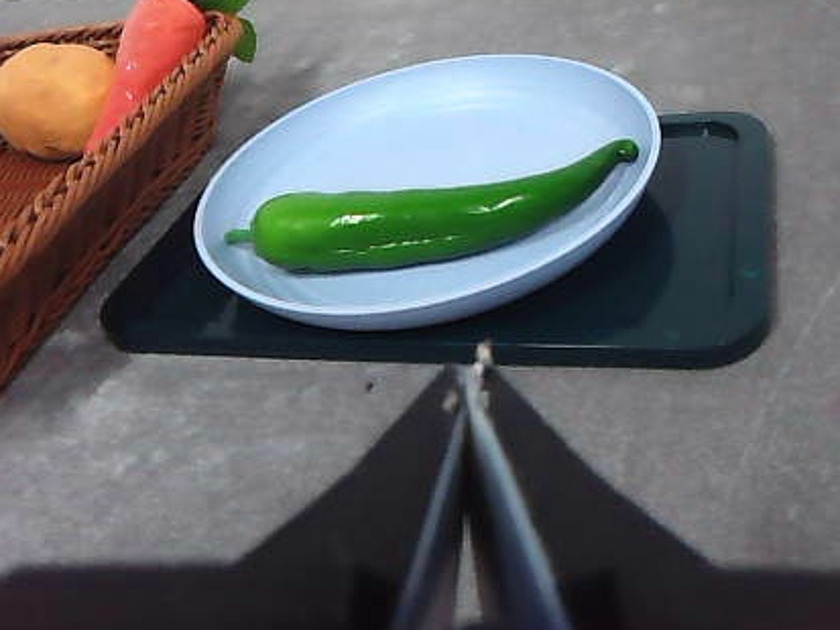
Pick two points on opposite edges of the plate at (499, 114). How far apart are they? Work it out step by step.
Physical size ≈ 18.6 cm
Edge pixels: (205, 268), (655, 118)
Apparent size = √((655 - 205)² + (268 - 118)²) = 474 px
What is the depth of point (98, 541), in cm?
28.2
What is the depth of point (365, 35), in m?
0.603
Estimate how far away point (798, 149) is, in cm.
39.0
